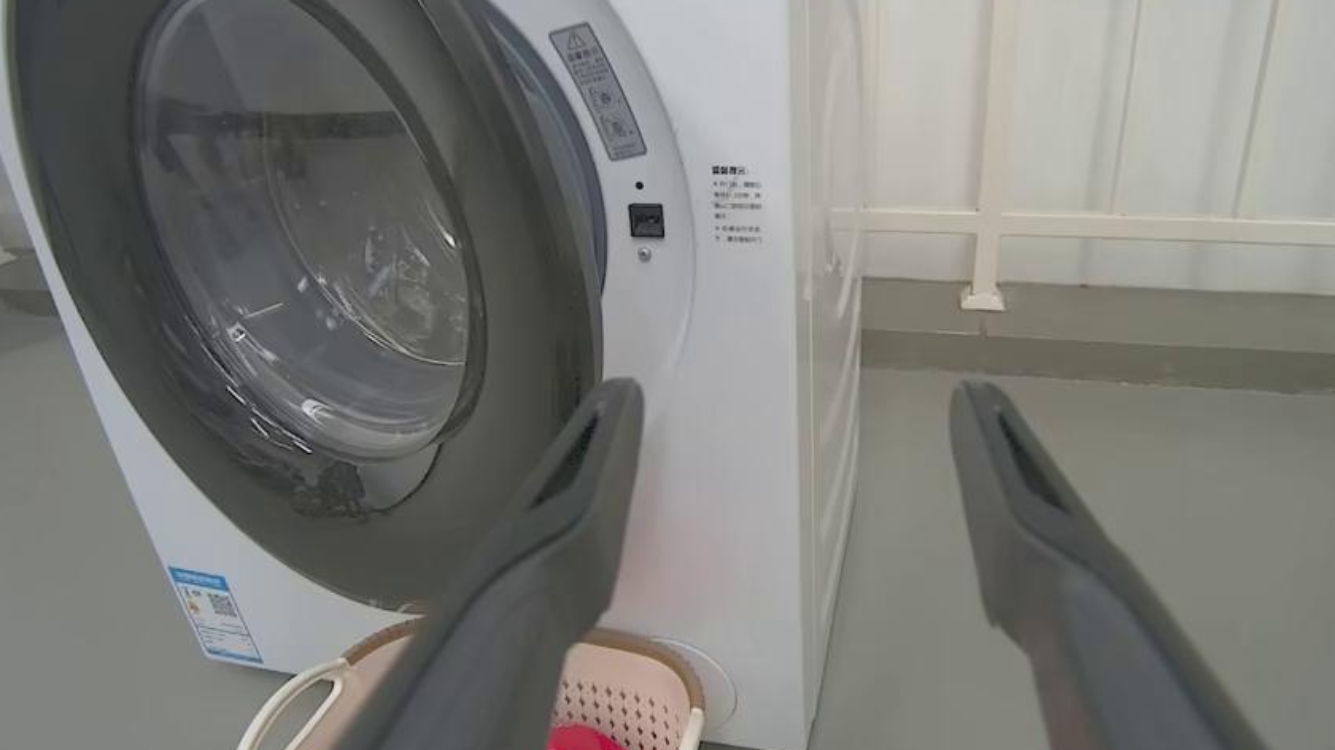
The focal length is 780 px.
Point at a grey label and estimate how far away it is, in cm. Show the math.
Pixel: (577, 48)
Endpoints: (568, 28), (632, 156)
Size in pixels = sqrt((632 - 568)^2 + (156 - 28)^2) = 143 px
Actual size ≈ 8.2 cm
Distance = focal length * actual size / size in pixels = 780 * 8.2 / 143 = 44.7 cm
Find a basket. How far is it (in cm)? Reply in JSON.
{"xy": [626, 679], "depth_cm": 56.9}
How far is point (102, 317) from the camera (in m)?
0.549
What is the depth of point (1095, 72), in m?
1.243
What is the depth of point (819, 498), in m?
0.608
